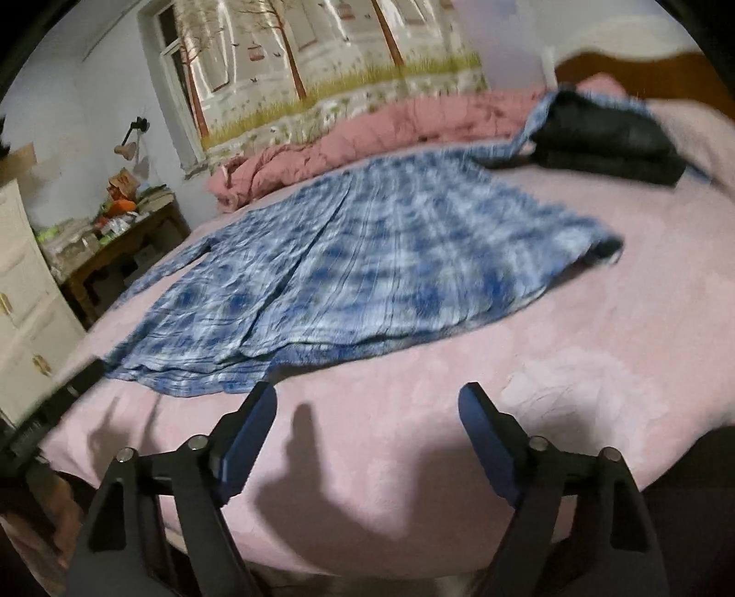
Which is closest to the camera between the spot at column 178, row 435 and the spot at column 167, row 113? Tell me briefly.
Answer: The spot at column 178, row 435, by the look of it.
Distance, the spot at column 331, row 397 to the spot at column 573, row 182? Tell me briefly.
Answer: Best guess: 15.3 in.
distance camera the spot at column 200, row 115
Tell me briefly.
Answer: Looks like 39.6 in.
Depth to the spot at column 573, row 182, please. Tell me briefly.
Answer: Close to 10.7 in.
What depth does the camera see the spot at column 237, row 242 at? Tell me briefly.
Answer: Estimated at 20.8 in.
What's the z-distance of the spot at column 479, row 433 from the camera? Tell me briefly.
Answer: I'd say 3.2 in.
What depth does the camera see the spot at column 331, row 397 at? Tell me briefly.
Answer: About 5.6 in.
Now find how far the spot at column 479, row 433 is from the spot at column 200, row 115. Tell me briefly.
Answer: Around 65.4 in.
